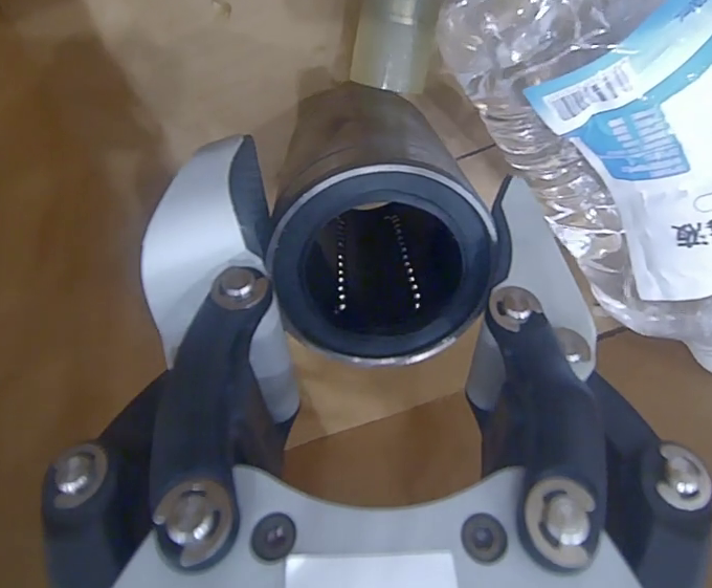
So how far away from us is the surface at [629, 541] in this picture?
7.4cm
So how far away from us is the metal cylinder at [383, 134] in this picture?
10.7cm
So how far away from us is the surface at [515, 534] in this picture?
6.8cm
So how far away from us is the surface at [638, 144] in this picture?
12.3cm
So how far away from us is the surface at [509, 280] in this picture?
9.9cm
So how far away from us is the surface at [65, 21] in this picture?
15.0cm
